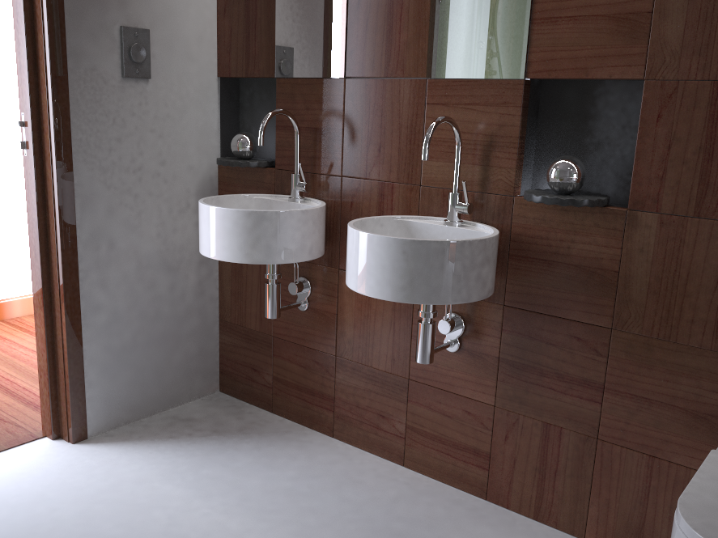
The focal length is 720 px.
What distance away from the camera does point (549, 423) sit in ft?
6.76

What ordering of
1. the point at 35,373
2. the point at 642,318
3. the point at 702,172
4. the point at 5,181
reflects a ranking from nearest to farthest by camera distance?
the point at 702,172
the point at 642,318
the point at 35,373
the point at 5,181

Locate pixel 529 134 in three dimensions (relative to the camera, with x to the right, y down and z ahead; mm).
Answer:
(484, -381, 2048)

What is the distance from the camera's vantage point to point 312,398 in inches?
104

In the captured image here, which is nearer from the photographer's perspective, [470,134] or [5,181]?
[470,134]

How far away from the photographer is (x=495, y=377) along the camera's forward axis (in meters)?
2.15

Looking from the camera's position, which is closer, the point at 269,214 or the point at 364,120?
the point at 269,214

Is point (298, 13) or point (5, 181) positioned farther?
point (5, 181)

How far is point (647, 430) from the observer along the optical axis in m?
1.88

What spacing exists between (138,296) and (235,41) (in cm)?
99

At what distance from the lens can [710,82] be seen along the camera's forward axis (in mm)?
1676

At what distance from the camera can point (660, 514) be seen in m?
1.89

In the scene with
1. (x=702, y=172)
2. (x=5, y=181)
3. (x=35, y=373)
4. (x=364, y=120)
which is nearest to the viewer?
(x=702, y=172)

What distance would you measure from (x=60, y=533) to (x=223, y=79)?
1678mm

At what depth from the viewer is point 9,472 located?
228 cm

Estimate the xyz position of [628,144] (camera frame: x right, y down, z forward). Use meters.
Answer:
(0.72, -0.33, 1.92)

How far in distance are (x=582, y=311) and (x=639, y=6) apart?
779mm

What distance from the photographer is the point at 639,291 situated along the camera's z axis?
1.84m

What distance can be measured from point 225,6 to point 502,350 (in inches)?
62.7

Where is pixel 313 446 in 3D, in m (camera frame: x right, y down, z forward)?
(-0.16, 0.63, 2.55)

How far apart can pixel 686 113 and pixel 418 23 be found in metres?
0.82

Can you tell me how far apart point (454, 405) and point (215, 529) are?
0.81 m

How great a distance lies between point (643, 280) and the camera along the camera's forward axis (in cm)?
184
